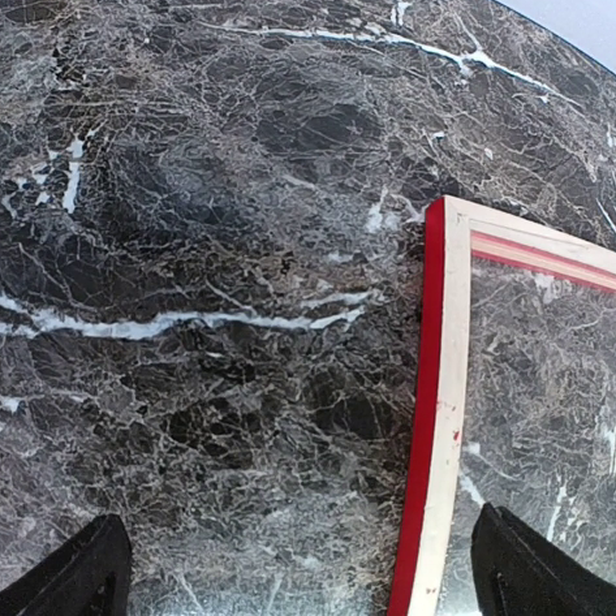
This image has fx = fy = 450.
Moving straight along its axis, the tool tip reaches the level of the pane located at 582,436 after 11.4cm.
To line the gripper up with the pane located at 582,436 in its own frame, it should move 17.6cm right and 8.0cm down.
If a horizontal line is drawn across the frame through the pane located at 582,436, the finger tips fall below it.
